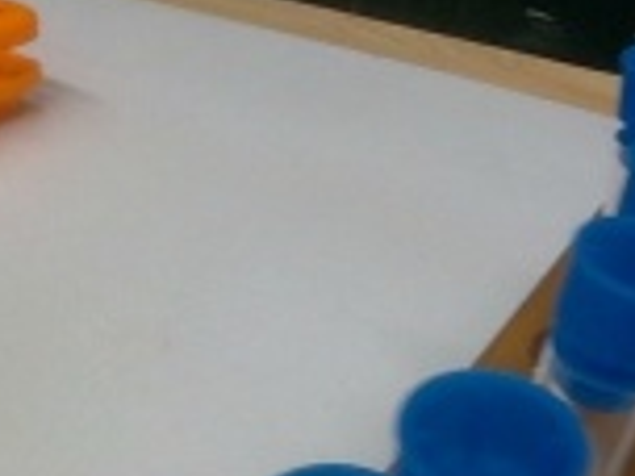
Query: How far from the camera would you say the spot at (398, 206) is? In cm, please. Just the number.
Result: 35.8
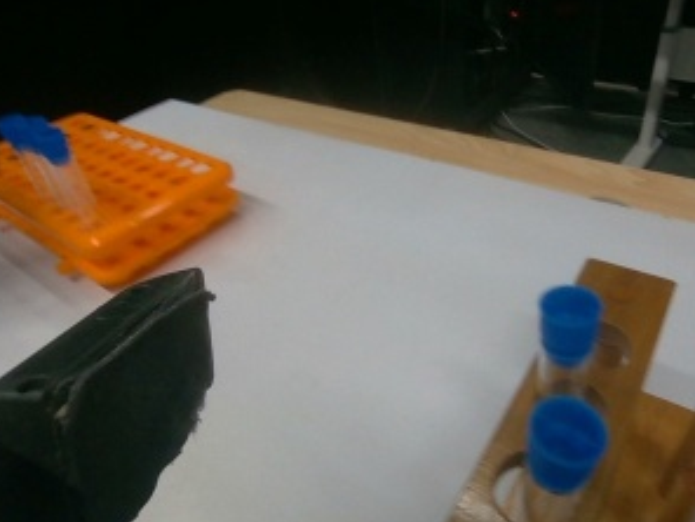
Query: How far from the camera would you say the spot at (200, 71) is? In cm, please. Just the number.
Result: 143.6
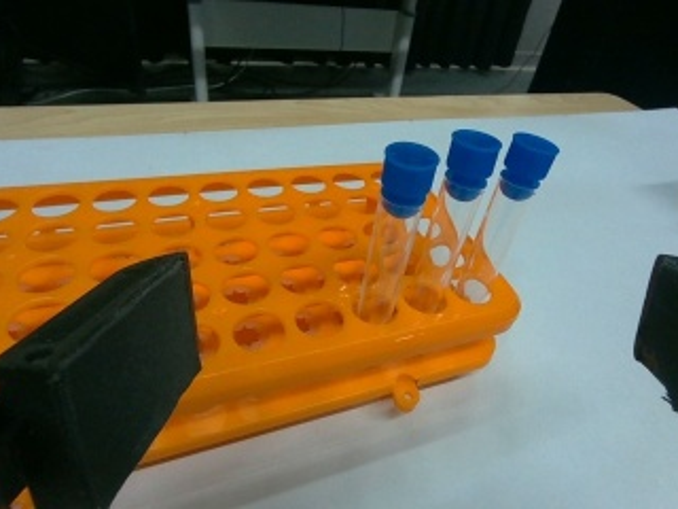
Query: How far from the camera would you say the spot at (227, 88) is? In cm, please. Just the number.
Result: 189.2
